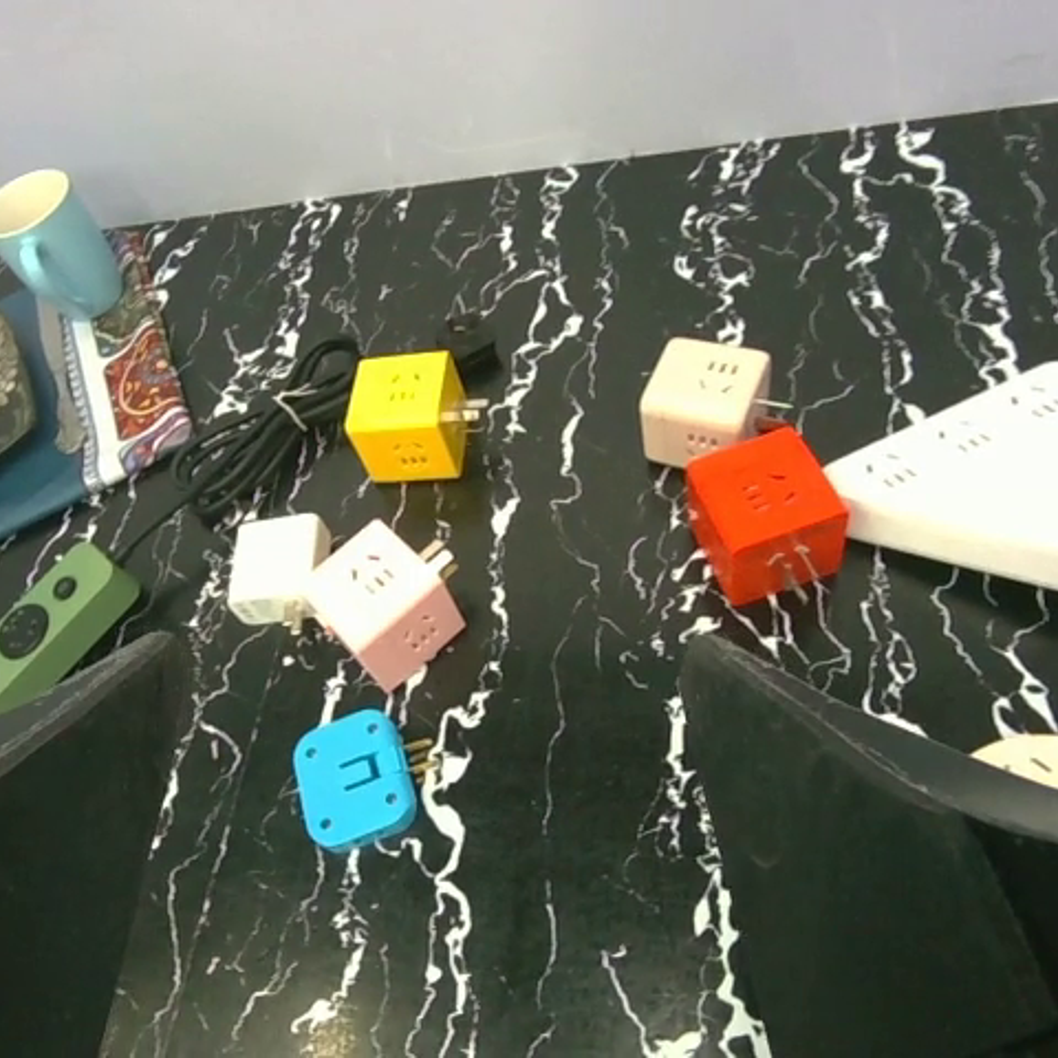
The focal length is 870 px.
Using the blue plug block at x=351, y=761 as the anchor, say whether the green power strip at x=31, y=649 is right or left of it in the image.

left

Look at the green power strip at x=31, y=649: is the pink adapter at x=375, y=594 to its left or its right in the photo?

right

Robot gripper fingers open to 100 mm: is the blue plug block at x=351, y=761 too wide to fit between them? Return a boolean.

false

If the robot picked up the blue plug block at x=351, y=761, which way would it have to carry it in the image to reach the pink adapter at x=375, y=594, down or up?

up

